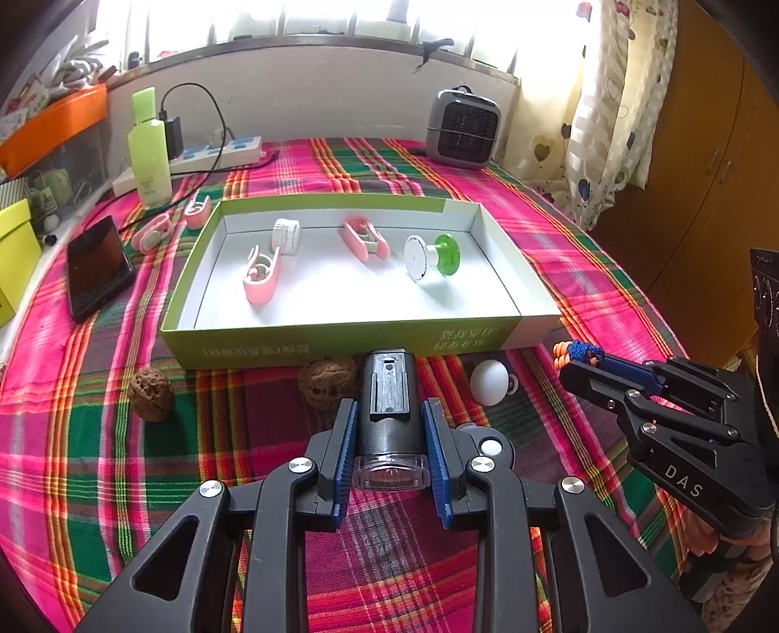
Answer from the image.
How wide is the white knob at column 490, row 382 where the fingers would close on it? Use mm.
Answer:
24 mm
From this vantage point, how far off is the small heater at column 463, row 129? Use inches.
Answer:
15.2 in
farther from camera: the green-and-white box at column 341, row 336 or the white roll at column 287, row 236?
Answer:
the white roll
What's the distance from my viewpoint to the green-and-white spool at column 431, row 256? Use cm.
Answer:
20.6 cm
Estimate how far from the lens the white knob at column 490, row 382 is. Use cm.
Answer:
15.5 cm
